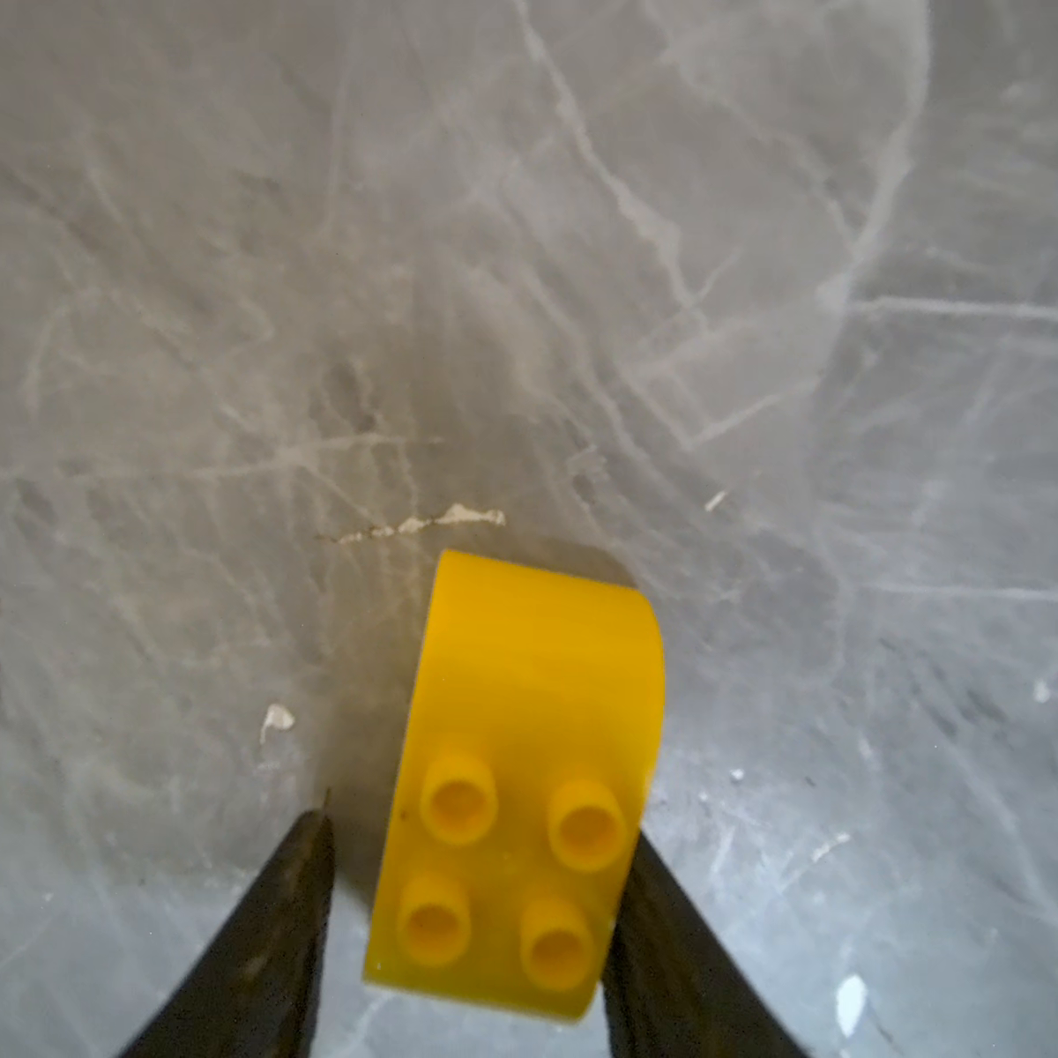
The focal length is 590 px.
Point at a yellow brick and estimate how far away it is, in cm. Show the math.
Location: (539, 692)
Edge pixels: (401, 765), (642, 811)
Apparent size = √((642 - 401)² + (811 - 765)²) = 245 px
Actual size ≈ 3.0 cm
Distance = focal length × actual size / apparent size = 590 × 3.0 / 245 = 7.2 cm
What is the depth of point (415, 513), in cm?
9.0
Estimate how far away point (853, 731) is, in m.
0.09
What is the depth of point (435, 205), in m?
0.08
